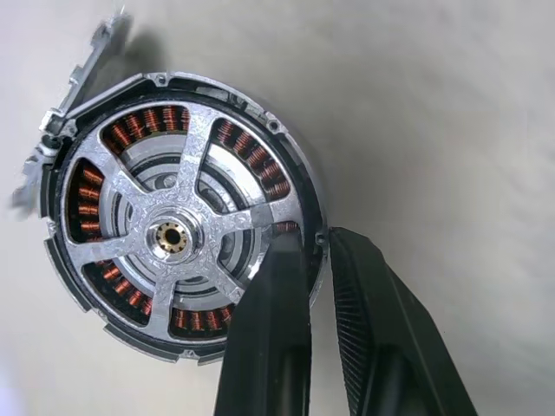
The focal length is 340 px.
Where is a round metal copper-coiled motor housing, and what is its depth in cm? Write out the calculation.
Location: (178, 155)
Endpoints: (65, 282), (297, 144)
Apparent size = sqrt((297 - 65)**2 + (282 - 144)**2) = 270 px
Physical size ~ 8.4 cm
Depth = focal length * physical size / apparent size = 340 * 8.4 / 270 = 10.6 cm
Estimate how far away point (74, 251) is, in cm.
10.3
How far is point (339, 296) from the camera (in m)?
0.08
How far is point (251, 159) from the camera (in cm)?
9.7
